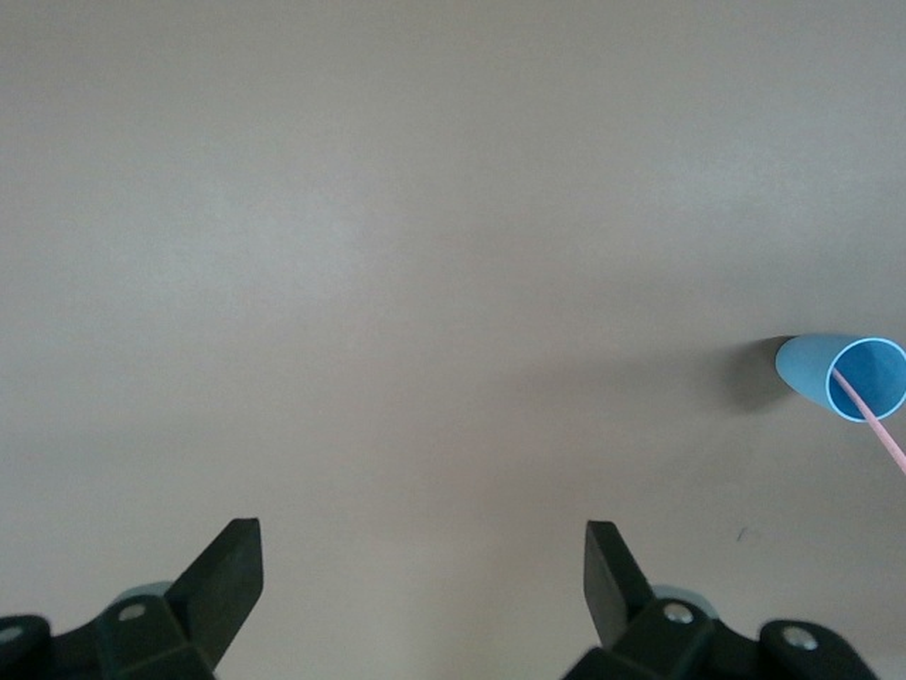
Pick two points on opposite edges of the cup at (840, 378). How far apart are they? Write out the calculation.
True size: about 7.7 cm
Edge pixels: (840, 335), (840, 415)
Size in pixels = 415 - 335 = 80 px
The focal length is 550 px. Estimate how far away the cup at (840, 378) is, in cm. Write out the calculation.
Distance = focal length * true size / size in pixels = 550 * 7.7 / 80 = 52.9 cm
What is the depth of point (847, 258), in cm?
57.7
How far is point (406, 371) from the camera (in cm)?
59.6
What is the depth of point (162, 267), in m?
0.581
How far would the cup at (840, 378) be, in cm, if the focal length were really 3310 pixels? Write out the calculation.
Distance = focal length * true size / size in pixels = 3310 * 7.7 / 80 = 318.6 cm
